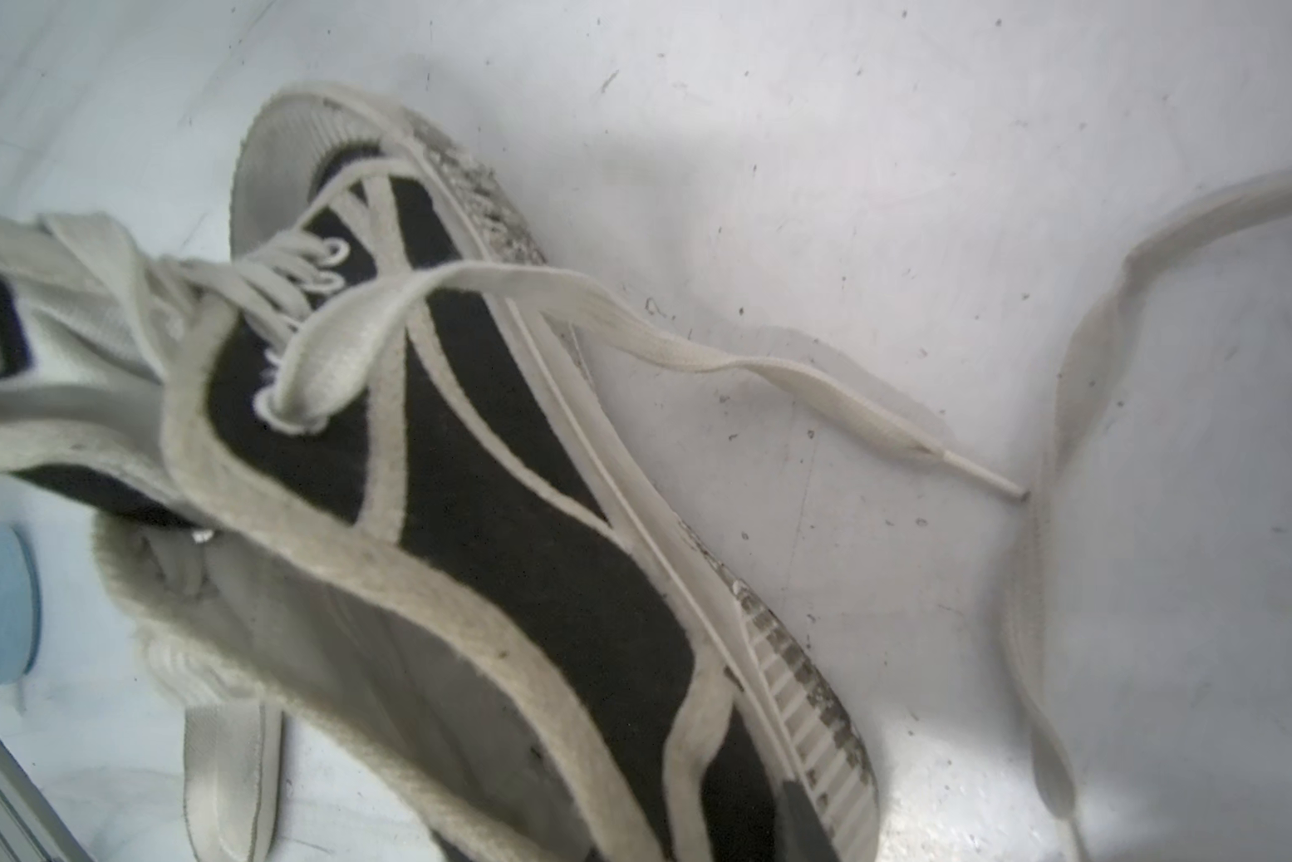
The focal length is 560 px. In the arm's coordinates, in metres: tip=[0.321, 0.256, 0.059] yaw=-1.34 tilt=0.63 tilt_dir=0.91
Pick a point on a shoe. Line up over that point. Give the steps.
Shoe: pixel (472, 597)
Going straight down, the gripper lands at: (794, 720)
Gap right in the picture ≈ -0.028 m
Gap up in the picture ≈ 0.036 m
Picture right, in the arm's axes = (cos(yaw), sin(yaw)) = (cos(-1.34), sin(-1.34)) = (0.229, -0.973)
Picture up, in the arm's axes = (-sin(yaw), cos(yaw)) = (0.973, 0.229)
Move = gap right · picture right + gap up · picture up = -0.028 · (0.229, -0.973) + 0.036 · (0.973, 0.229) = (0.029, 0.035) m
Goal = tip + move = (0.321, 0.256) + (0.029, 0.035) = (0.350, 0.291) m
Distance to move = √(0.029² + 0.035²) = 0.045 m
Already lined up (within 0.02 m)? 0.045 ≥ 0.02, so no
